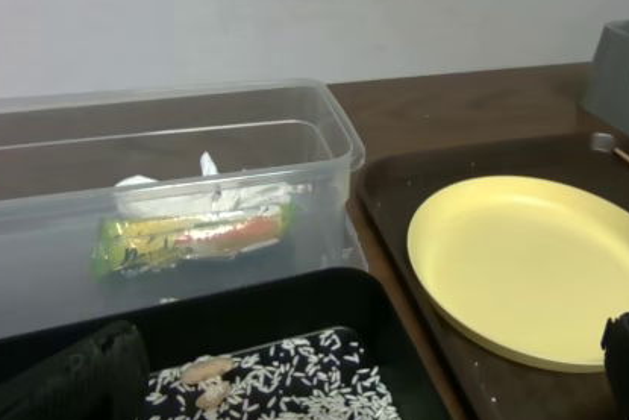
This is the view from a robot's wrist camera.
### how far in front of the tool tip is the crinkly green-and-orange wrapper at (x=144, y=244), along the approach
(in inches) Return JSON.
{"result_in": 5.6}

### How big is the sideways gap from the hand to the crinkly green-and-orange wrapper, and which way in inches? Return JSON. Use signs: + is right.
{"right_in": -4.7}

